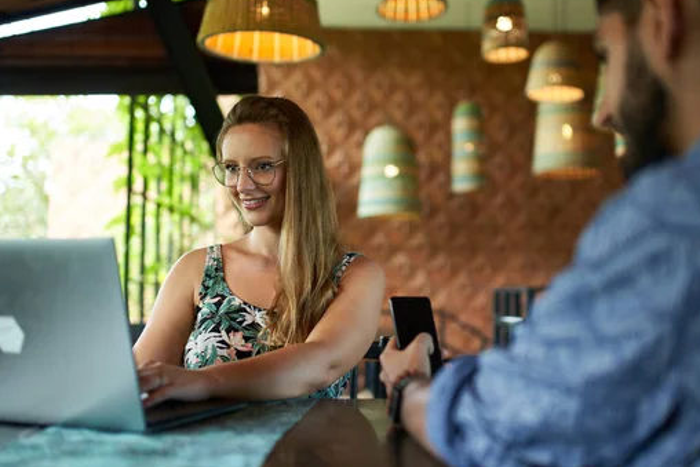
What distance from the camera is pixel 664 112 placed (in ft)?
2.74

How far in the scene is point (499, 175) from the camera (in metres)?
7.97

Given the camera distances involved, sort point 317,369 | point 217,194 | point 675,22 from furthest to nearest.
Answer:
point 217,194
point 317,369
point 675,22

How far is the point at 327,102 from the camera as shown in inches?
309

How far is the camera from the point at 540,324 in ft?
2.45

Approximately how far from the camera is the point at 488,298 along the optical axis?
7.90 metres

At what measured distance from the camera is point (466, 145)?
20.3 feet

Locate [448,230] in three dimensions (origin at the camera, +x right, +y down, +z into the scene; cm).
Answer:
(103, -3, 793)

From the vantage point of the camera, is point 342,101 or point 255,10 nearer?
point 255,10

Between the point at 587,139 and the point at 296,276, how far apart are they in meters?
3.07

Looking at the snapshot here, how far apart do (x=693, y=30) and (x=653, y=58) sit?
50mm

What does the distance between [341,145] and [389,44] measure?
1.19 meters

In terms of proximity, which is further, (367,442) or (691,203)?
(367,442)

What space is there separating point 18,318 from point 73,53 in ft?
10.00

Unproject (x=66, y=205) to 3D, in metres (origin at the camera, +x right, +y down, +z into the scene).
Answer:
(-3.22, -0.31, 8.75)

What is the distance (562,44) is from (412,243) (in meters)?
3.71

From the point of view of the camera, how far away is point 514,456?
787mm

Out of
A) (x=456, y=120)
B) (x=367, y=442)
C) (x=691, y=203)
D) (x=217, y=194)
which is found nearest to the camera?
(x=691, y=203)

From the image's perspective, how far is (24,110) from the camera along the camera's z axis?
25.8 feet

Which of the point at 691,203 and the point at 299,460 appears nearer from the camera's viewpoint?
the point at 691,203

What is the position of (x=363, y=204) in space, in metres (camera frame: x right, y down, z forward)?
(0.09, -0.20, 5.38)

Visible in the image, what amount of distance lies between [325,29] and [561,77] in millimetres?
4051

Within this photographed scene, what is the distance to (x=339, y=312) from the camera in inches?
67.3
